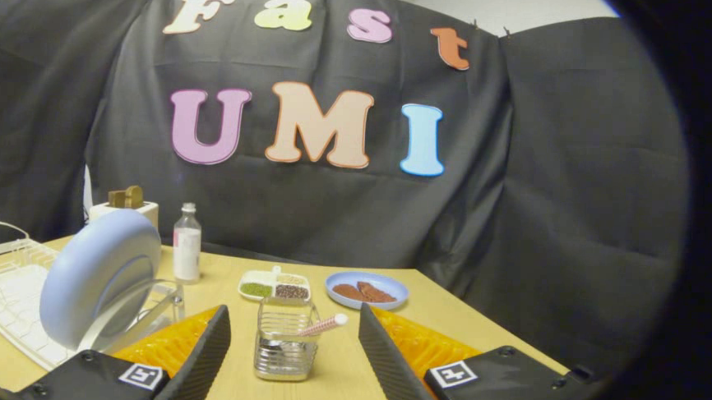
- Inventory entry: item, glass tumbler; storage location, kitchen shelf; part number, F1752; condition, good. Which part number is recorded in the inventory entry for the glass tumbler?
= Part number F1752
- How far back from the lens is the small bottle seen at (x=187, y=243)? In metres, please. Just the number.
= 0.470
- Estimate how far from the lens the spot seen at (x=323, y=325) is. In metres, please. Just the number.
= 0.238
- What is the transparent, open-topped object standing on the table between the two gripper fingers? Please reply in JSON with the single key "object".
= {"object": "clear glass"}
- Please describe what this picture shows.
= The picture shows a robotic gripper with orange fingers facing a wooden table that holds a clear glass, a bottle, a blue plate and other tableware, with colourful letters on a black curtain behind it.
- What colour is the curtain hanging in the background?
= The curtain is black.
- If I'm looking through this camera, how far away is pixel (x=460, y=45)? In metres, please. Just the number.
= 1.025
